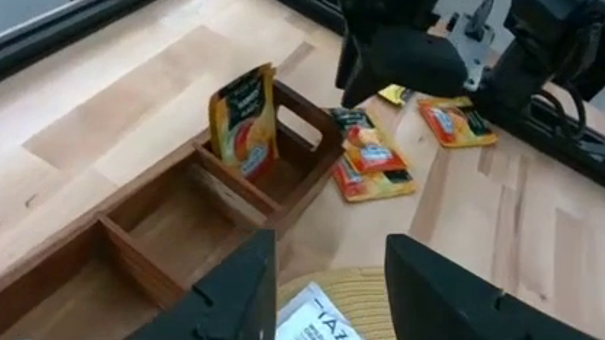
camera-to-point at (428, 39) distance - 32 centimeters
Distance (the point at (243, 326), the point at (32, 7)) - 201 centimeters
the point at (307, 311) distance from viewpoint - 28 centimeters
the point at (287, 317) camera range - 28 centimeters
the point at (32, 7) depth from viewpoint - 171 centimeters
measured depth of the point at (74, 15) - 39 centimeters
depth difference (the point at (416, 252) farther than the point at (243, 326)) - 3 centimeters
